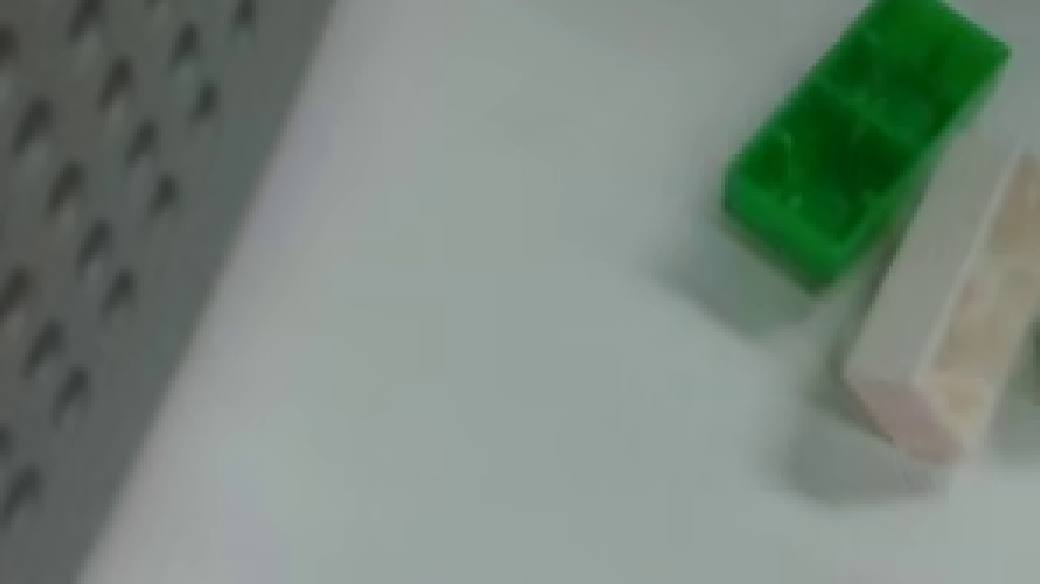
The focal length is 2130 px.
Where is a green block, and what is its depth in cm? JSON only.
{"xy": [821, 180], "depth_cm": 23.4}
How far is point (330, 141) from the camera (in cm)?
24.3
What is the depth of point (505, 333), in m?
0.238
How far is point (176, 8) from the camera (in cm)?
18.7
